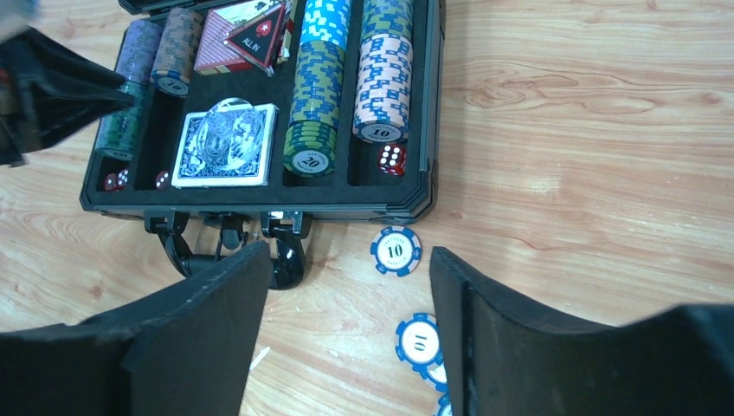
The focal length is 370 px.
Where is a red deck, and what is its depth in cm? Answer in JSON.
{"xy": [227, 47], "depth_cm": 31.7}
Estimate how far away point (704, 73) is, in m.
0.250
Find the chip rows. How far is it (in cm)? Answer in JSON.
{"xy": [315, 87], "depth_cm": 26.8}
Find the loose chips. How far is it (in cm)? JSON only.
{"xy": [396, 250], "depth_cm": 28.6}
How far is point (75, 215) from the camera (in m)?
0.425
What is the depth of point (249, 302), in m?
0.126
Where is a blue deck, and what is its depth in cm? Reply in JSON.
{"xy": [225, 146], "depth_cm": 28.9}
